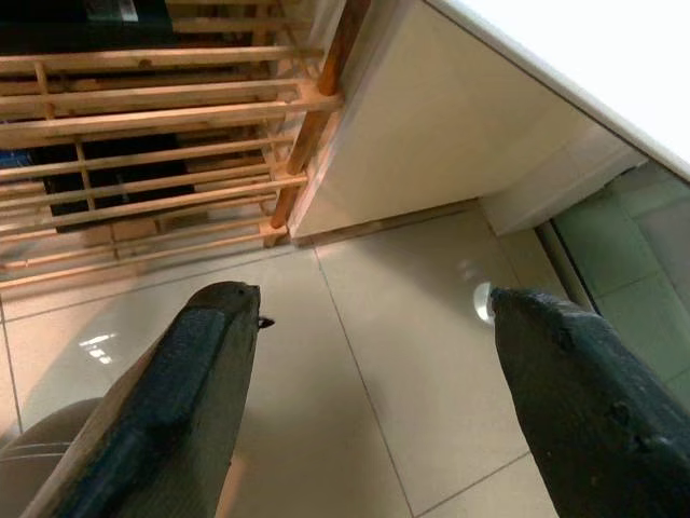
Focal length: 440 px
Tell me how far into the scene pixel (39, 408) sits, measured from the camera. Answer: around 68 cm
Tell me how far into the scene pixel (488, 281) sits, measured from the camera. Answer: around 104 cm
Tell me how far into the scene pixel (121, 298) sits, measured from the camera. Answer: around 78 cm
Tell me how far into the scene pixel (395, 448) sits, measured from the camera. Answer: around 85 cm
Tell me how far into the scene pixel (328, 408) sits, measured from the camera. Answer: around 84 cm
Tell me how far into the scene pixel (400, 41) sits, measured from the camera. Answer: around 41 cm
